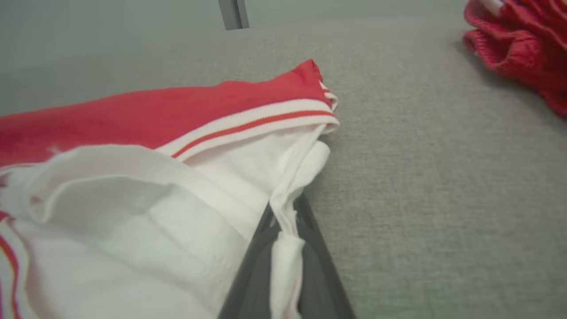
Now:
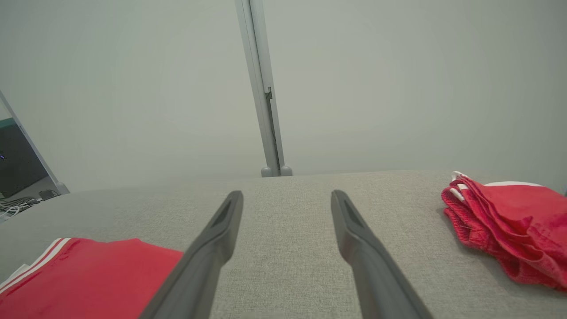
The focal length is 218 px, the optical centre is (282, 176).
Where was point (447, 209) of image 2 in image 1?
[471, 31]
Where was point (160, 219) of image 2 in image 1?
[46, 79]
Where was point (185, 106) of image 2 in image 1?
out of view
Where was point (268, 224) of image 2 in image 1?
[196, 67]
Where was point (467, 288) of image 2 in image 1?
[497, 126]
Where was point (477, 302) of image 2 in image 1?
[511, 143]
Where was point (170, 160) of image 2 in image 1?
[100, 37]
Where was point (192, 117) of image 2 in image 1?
out of view
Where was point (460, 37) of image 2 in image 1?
out of view
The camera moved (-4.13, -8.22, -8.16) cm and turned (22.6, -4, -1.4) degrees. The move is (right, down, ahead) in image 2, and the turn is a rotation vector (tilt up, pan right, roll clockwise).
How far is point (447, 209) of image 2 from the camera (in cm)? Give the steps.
In image 1: (471, 31)
Lens distortion: too large to triangulate
Depth by eye: about 26.6 cm
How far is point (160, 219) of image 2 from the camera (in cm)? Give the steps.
In image 1: (46, 79)
Lens distortion: too large to triangulate
Depth by eye: about 34.4 cm
